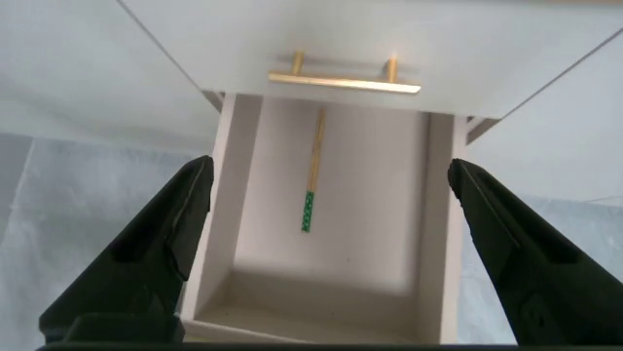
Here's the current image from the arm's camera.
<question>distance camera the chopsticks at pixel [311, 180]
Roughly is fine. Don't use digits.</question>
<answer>sixty centimetres</answer>
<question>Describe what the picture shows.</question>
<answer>Two black gripper fingers frame an open, light-coloured drawer holding a thin wooden stick-like utensil with a green patterned end, below a white panel with a gold handle.</answer>
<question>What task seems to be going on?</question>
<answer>Putting a utensil into or taking it from a drawer</answer>
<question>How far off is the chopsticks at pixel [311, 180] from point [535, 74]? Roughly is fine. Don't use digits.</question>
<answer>thirty-nine centimetres</answer>
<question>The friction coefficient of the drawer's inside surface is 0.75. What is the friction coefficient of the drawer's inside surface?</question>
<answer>0.75</answer>
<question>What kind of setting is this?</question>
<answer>White cabinetry above a grey floor</answer>
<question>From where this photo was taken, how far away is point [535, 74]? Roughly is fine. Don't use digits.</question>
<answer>twenty-eight centimetres</answer>
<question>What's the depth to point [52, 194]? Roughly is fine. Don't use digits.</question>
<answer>one hundred one centimetres</answer>
